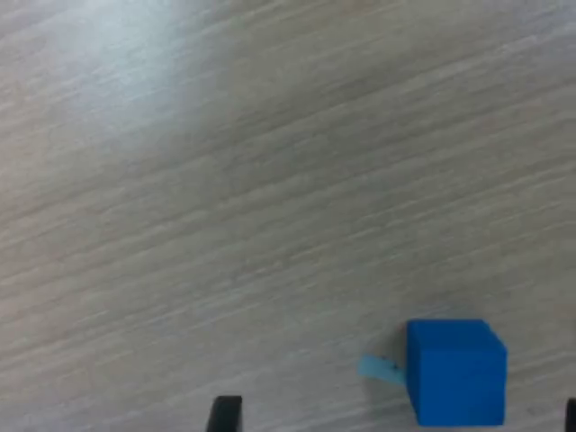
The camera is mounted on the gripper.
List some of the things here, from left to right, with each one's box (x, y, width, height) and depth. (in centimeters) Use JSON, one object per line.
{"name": "light blue tape piece", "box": [357, 355, 49, 30], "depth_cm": 19.3}
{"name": "blue cube", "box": [407, 320, 101, 107], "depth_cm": 16.4}

